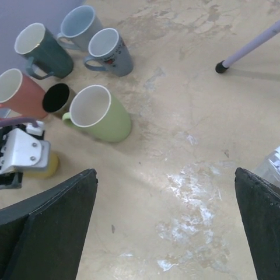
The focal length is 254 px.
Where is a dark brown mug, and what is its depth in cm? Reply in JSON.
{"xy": [57, 98], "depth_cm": 51.9}
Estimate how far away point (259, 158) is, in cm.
40.6
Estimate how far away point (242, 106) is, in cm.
44.7
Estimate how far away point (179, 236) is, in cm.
40.4
